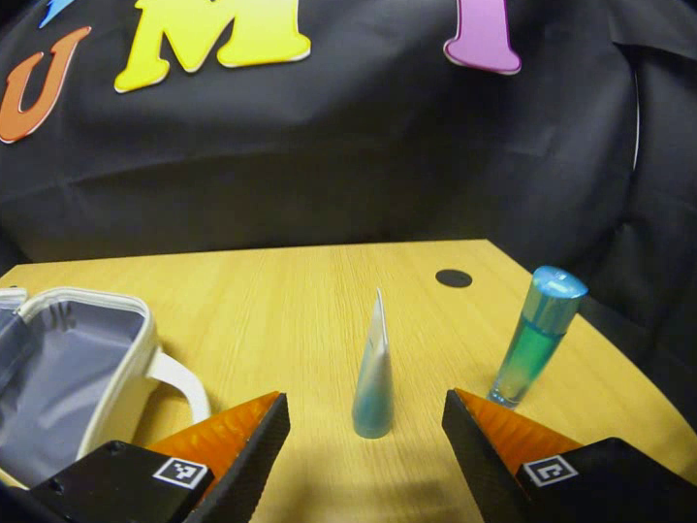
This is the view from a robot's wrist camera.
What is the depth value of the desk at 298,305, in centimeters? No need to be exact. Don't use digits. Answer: thirty-seven centimetres
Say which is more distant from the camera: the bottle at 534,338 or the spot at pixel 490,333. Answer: the spot at pixel 490,333
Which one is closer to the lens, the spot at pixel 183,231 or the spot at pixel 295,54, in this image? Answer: the spot at pixel 295,54
